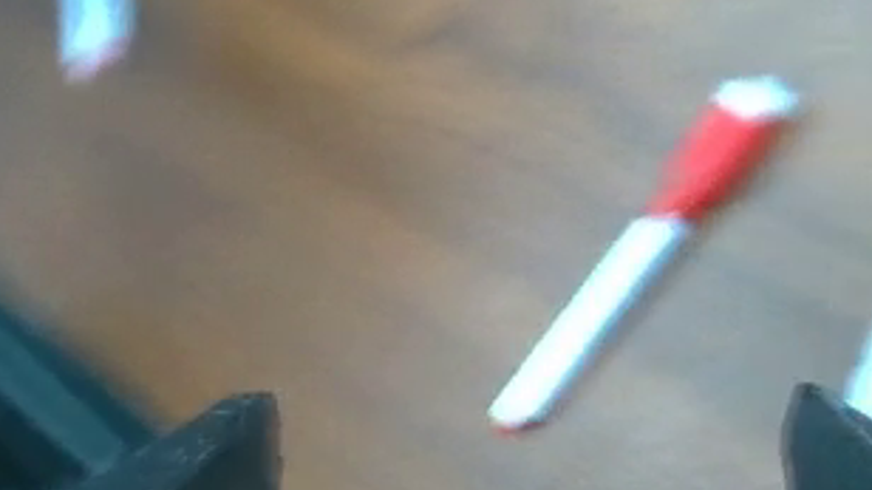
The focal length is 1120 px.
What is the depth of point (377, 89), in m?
0.34
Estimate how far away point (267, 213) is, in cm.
36.6
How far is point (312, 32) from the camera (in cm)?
36.1
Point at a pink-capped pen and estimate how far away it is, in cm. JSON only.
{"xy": [737, 128], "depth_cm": 26.7}
